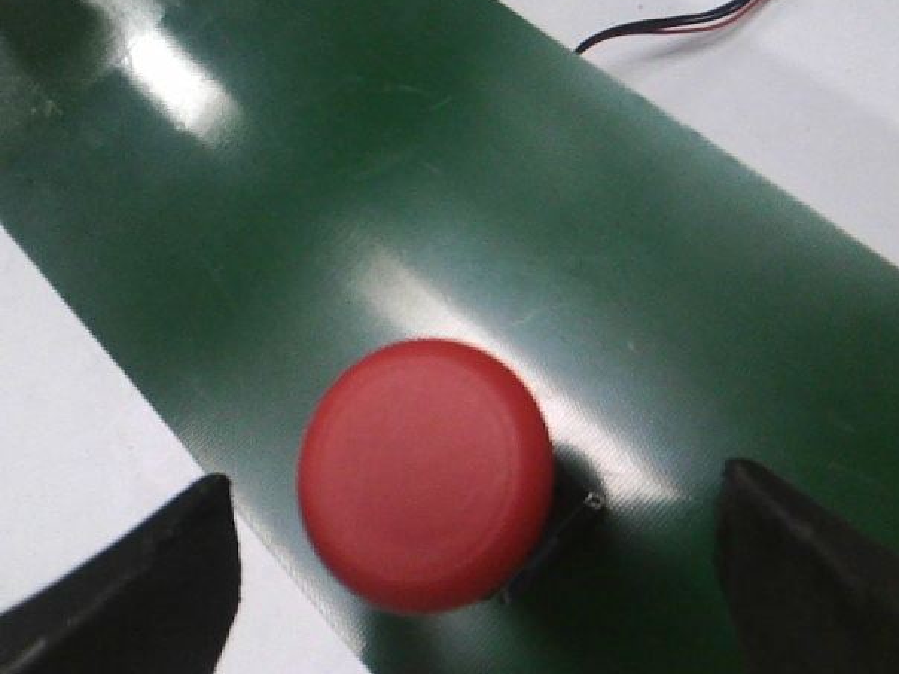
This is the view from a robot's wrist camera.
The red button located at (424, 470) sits 1 inch from the gripper's fingertips.
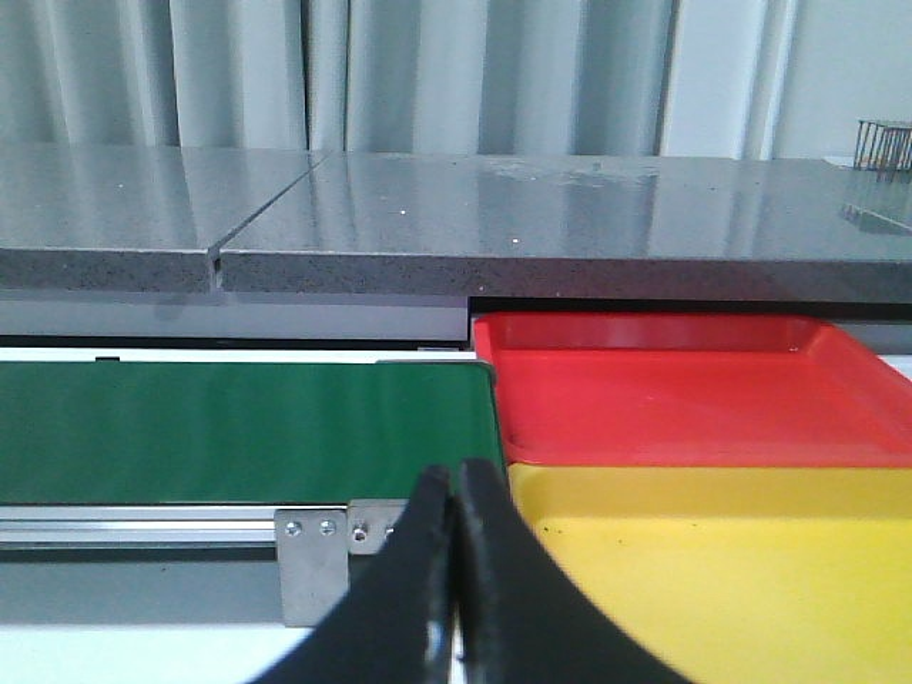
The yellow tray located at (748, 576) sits 13 inches from the gripper's fingertips.
